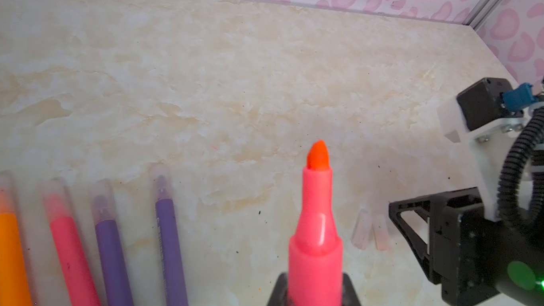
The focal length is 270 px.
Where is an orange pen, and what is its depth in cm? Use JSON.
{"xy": [15, 299], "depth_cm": 19.0}
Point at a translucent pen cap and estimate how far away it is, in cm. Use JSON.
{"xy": [100, 190], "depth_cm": 25.1}
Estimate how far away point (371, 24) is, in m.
0.567
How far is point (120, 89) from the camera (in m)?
0.314
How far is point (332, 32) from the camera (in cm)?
50.8
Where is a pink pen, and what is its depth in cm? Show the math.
Pixel: (315, 274)
Opposite edges: (288, 257), (342, 258)
Size in the image = sqrt((342 - 288)^2 + (258 - 257)^2) = 54 px
Real size: about 1.4 cm
Distance = focal length * real size / size in the image = 270 * 1.4 / 54 = 7.0 cm
